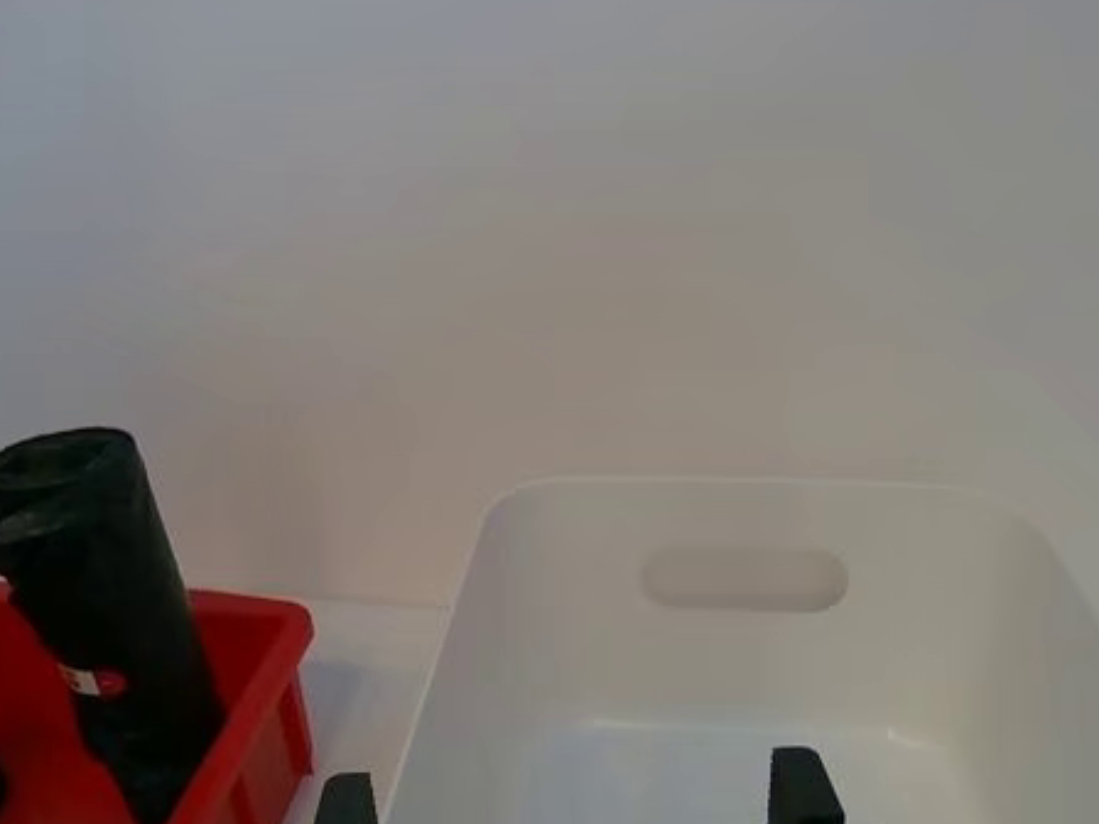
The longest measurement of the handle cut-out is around 3 inches.
